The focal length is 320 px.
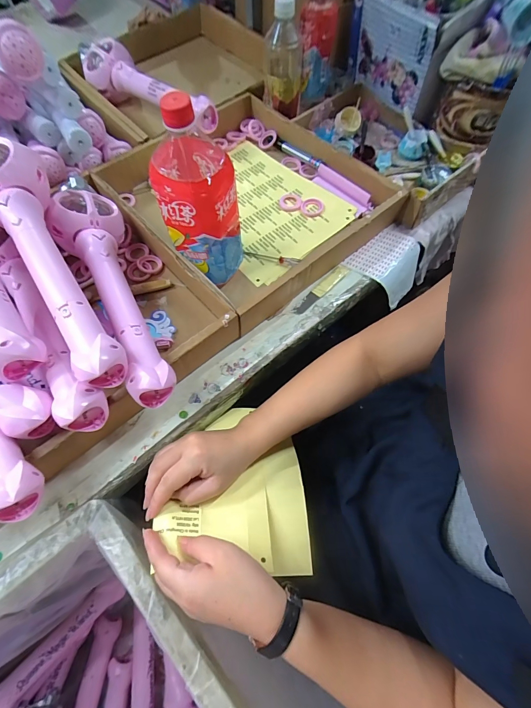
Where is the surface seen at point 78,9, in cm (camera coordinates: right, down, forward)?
(-50.6, -92.2, 89.4)

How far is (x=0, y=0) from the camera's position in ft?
2.86

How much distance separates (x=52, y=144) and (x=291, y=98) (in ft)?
1.42

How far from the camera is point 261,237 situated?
53.1 cm

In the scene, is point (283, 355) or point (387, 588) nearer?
point (387, 588)

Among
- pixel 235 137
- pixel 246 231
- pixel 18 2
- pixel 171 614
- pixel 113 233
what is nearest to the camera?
pixel 171 614

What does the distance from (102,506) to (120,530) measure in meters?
0.03

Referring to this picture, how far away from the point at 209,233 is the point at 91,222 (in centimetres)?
16.9

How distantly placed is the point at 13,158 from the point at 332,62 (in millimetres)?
600

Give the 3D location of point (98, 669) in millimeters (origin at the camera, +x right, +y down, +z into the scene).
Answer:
(-295, 559, 522)

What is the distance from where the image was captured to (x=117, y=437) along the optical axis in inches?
15.03

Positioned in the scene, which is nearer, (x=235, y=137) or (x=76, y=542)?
(x=76, y=542)

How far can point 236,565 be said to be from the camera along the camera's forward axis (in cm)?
25.7

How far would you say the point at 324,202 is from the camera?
0.57 meters

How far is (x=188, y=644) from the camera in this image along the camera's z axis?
274 mm

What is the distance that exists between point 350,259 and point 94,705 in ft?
2.83

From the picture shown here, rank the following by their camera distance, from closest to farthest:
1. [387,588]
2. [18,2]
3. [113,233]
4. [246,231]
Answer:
1. [387,588]
2. [113,233]
3. [246,231]
4. [18,2]

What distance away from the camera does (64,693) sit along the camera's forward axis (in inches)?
20.56

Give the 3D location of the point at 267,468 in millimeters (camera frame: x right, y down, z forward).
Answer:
(2, 144, 394)

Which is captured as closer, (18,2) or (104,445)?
(104,445)

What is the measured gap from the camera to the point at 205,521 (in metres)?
0.33

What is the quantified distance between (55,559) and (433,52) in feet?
2.84

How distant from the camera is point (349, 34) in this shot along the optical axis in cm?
65.0
